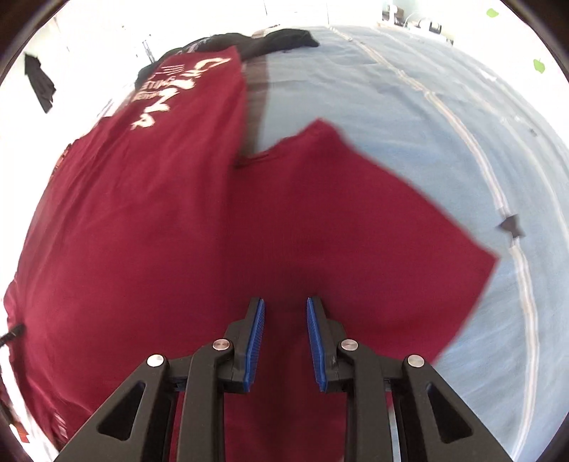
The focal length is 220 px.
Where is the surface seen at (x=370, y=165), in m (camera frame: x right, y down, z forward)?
(0.064, -0.056, 0.145)

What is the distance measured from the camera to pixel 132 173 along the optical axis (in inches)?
6.54

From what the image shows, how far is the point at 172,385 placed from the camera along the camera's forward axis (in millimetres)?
61

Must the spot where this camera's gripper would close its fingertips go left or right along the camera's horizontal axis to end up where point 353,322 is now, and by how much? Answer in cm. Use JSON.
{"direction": "right", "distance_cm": 3.6}

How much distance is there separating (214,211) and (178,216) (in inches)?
1.08

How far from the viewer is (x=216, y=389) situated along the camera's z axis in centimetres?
5.4

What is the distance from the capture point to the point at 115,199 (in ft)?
0.515

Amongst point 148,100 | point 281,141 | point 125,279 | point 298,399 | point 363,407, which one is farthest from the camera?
point 148,100

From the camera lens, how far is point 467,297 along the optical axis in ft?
0.321

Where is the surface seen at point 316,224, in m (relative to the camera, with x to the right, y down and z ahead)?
(0.020, -0.011, 0.129)

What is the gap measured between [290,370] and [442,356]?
0.297ft

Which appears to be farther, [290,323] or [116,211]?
[116,211]

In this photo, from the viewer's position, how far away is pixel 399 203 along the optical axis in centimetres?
12.9

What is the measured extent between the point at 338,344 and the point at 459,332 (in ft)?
0.292

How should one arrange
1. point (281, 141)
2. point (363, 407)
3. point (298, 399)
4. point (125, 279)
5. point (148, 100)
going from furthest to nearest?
point (148, 100)
point (281, 141)
point (125, 279)
point (298, 399)
point (363, 407)

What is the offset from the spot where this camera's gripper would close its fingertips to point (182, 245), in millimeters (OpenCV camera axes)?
(-65, -35, 1)

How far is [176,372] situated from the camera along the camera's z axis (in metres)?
0.063

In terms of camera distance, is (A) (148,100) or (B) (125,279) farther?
(A) (148,100)

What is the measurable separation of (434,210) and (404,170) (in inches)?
1.51

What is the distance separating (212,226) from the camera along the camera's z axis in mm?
133

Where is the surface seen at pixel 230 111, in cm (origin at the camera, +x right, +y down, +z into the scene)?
(-5.0, -12.7, 18.2)

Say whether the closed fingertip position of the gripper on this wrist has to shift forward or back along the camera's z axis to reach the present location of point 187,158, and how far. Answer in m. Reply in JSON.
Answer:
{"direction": "forward", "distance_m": 0.029}

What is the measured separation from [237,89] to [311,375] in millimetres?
269

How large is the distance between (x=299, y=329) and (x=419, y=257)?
8.2cm

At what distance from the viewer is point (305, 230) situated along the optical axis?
0.420ft

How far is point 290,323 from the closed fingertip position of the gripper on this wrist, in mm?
20

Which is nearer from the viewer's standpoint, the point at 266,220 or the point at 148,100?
the point at 266,220
